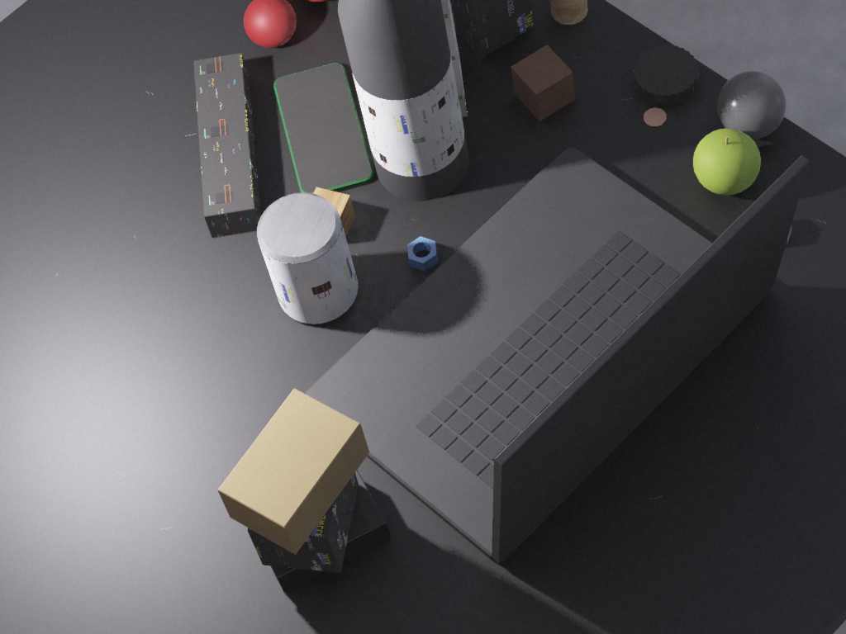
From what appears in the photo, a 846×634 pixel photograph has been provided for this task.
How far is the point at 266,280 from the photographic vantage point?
1924mm

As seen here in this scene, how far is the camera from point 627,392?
169.0 cm

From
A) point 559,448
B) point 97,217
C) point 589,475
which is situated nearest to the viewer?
point 559,448

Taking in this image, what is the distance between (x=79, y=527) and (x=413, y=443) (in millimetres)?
299

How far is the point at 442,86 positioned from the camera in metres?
1.830

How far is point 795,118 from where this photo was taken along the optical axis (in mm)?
2856

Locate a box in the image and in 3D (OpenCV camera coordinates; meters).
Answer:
[226, 145], at (-0.184, -0.161, 1.964)

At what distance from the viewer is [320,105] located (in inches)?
79.21

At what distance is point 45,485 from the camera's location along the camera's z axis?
1.840 metres

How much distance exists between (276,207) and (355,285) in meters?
0.113

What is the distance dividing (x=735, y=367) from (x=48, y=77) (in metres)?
0.752

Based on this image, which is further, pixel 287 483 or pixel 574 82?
pixel 574 82

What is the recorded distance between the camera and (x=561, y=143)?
6.443 ft

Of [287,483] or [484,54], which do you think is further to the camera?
[484,54]

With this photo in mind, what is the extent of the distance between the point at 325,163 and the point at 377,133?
0.371 ft

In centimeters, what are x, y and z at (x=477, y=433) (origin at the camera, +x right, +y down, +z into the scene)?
(4.7, 10.0, 179.9)

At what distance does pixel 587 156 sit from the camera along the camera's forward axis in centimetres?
193.8

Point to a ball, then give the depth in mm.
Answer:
(752,104), 1890 mm

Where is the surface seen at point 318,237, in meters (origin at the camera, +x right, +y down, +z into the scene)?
(-0.090, -0.069, 1.808)
